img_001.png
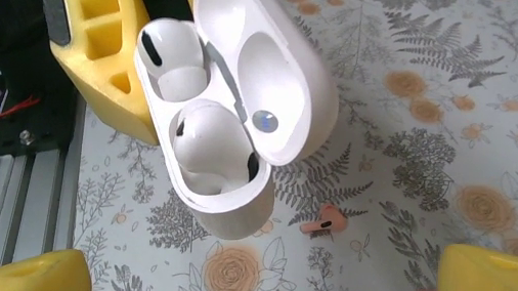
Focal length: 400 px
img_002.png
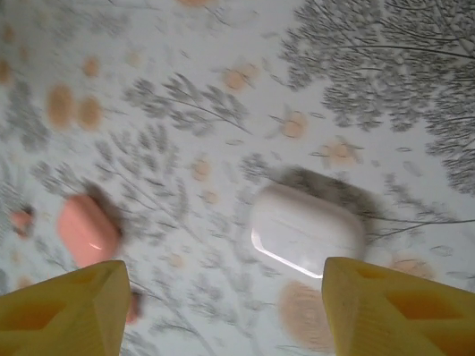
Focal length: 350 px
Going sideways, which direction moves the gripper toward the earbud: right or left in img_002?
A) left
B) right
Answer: A
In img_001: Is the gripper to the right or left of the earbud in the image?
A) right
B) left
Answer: A
